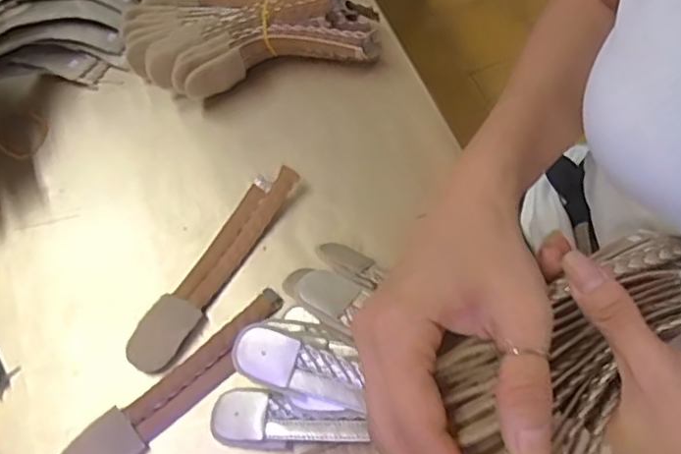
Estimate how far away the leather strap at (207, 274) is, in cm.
41.1
